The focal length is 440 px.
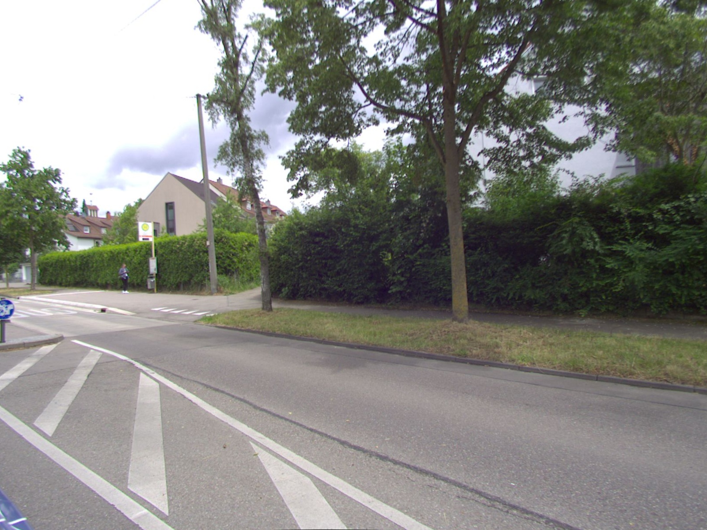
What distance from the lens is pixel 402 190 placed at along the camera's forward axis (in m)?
13.9

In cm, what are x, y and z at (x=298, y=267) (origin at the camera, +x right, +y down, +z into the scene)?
(-201, 8, 1580)

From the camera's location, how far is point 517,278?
1176cm

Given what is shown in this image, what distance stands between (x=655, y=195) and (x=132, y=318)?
16598mm

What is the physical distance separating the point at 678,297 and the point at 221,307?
48.8 feet

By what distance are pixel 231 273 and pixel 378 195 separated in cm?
951

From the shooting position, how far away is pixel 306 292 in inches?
629

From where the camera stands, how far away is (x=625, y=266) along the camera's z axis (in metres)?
9.90

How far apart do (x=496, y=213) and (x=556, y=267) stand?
2.30 meters

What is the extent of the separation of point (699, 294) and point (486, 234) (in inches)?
183

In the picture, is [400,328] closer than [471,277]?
Yes

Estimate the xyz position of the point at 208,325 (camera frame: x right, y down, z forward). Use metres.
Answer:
(-4.33, 1.75, 12.99)

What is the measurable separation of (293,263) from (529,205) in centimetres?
802

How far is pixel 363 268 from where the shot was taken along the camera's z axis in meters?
14.2

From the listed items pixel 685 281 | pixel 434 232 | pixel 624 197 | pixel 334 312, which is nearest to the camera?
pixel 685 281

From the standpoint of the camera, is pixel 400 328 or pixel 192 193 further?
pixel 192 193

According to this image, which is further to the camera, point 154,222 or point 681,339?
point 154,222

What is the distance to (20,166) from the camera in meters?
30.2

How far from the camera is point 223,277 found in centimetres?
2156

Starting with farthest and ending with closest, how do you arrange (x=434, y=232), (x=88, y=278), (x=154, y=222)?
(x=154, y=222), (x=88, y=278), (x=434, y=232)

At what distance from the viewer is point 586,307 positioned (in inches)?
416

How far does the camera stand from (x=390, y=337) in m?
9.07

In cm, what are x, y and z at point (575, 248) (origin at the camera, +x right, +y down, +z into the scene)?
(508, -37, 1035)
